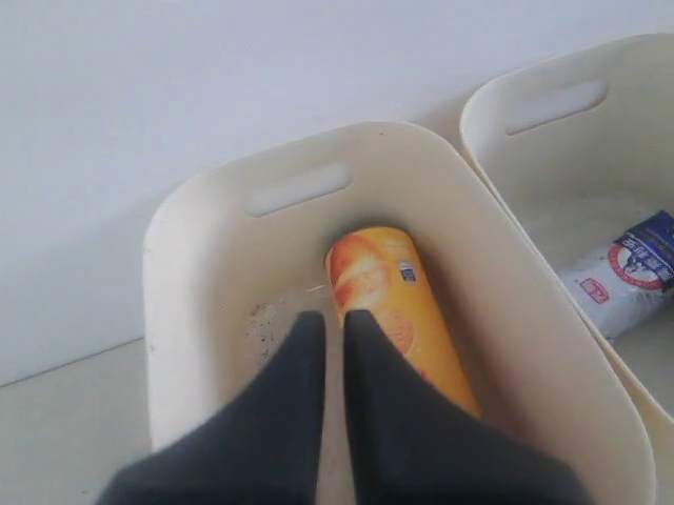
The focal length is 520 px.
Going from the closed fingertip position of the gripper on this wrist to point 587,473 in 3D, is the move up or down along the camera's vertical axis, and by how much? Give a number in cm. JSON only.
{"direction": "down", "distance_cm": 6.2}

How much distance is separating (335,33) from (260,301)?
0.671 ft

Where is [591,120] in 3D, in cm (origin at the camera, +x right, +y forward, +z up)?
(17.6, 36.0, 7.5)

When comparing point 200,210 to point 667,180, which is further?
point 667,180

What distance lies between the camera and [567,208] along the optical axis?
41.1 cm

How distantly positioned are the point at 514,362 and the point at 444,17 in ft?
0.612

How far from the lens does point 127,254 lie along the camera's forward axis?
13.46 inches

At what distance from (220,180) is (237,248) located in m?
0.056

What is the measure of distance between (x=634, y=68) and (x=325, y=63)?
7.88 inches

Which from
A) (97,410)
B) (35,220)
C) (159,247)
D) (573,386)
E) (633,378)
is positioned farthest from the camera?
(97,410)

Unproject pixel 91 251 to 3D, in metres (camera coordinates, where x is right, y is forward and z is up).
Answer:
(-0.154, 0.331, -0.014)

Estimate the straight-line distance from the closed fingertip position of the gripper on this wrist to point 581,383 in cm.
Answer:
13.8

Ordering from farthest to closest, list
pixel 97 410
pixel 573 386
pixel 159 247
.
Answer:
pixel 97 410
pixel 159 247
pixel 573 386

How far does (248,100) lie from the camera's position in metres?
0.284

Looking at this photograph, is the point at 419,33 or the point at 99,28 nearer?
the point at 99,28

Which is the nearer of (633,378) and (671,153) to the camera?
(633,378)

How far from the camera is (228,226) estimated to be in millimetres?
329

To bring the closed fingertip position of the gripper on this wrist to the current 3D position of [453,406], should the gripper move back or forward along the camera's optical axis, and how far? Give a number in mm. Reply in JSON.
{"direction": "back", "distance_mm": 44}

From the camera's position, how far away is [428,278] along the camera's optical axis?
1.191 ft

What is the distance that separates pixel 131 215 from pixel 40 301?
9.7cm

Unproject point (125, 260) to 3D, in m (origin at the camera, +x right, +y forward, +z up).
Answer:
(-0.138, 0.345, -0.021)

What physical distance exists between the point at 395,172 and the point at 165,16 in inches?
6.09

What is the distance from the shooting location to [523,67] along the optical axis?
12.34 inches

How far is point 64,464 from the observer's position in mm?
358

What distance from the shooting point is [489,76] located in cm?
32.0

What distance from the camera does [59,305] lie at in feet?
1.177

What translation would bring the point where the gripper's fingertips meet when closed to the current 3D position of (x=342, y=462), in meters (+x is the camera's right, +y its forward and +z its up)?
(0.003, 0.200, -0.111)
